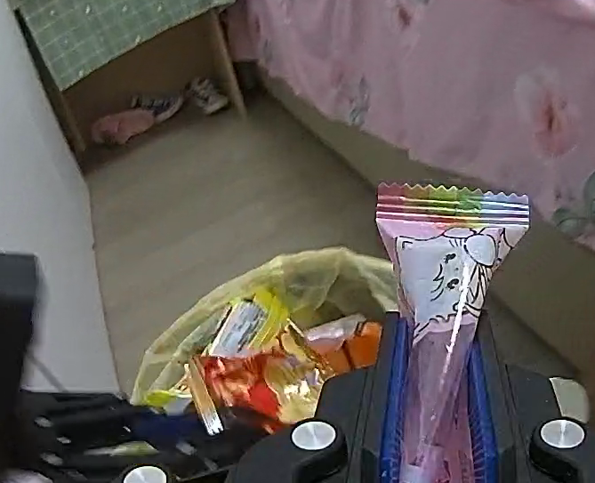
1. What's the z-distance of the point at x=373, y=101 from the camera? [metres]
Approx. 0.969 metres
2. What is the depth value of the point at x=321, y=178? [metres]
Approx. 1.350 metres
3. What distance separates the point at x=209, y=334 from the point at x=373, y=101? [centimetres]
Approx. 71.3 centimetres
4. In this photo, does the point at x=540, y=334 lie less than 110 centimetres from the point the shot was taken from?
Yes
